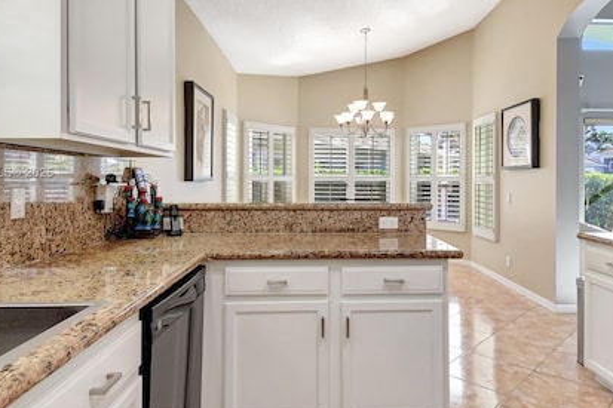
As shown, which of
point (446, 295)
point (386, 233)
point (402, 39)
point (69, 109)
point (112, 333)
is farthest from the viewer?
point (402, 39)

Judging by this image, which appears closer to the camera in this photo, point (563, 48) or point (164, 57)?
point (164, 57)

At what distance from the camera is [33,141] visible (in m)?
1.62

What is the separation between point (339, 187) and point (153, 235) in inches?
191

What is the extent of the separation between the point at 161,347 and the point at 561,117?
370 centimetres

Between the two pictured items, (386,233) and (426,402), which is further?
(386,233)

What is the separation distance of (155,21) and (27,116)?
0.89 m

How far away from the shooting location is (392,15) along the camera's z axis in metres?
4.74

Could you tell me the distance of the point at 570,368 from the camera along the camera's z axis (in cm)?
282

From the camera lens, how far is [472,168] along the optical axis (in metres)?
5.82

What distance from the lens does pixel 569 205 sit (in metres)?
3.79

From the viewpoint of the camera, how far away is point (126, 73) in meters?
1.82

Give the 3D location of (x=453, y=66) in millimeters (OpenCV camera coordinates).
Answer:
(2050, -1922, 6046)

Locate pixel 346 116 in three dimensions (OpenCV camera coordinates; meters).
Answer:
(0.49, -1.06, 5.35)

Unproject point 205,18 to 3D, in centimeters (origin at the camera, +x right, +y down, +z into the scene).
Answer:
(-99, -184, 443)

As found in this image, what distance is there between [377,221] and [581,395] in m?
1.47

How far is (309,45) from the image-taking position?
5.48m

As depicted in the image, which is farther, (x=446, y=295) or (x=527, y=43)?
(x=527, y=43)

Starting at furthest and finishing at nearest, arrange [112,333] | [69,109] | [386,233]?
1. [386,233]
2. [69,109]
3. [112,333]

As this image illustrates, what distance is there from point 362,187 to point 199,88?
344 cm

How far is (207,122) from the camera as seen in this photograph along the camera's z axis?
4.70 meters

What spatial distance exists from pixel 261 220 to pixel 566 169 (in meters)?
2.79

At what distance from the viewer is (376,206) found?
2586 mm
